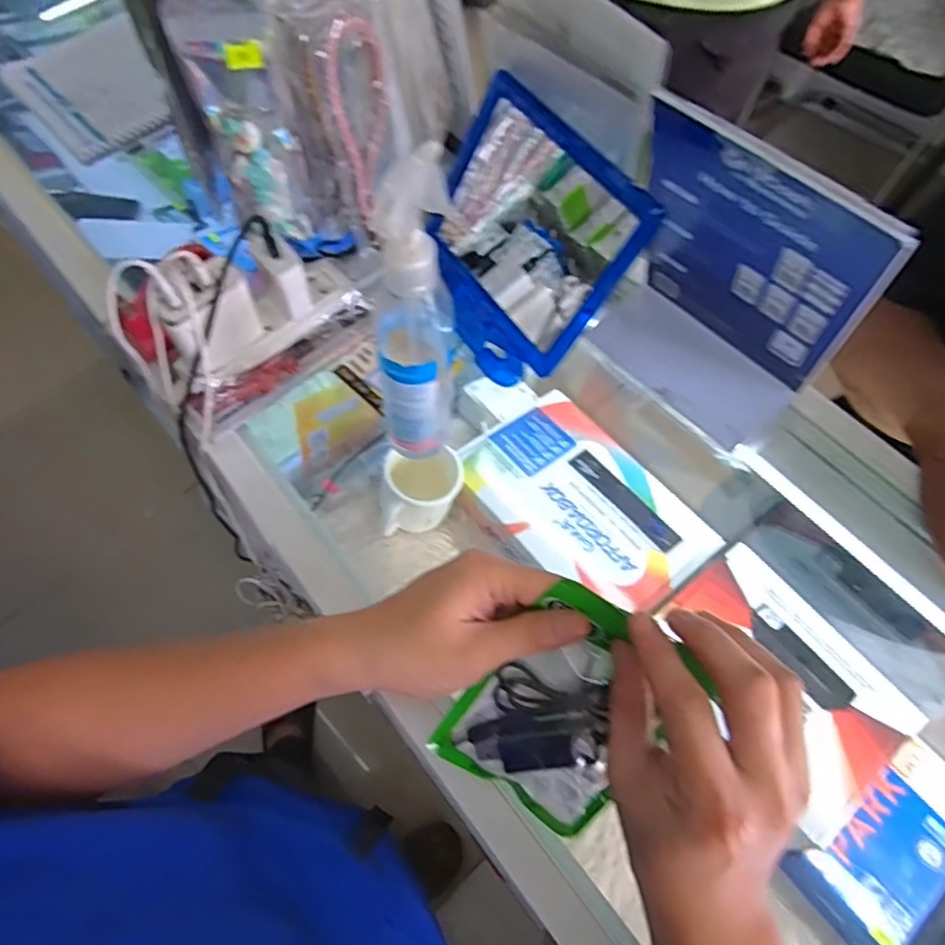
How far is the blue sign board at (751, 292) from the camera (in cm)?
40.4
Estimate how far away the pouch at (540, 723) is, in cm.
32.3
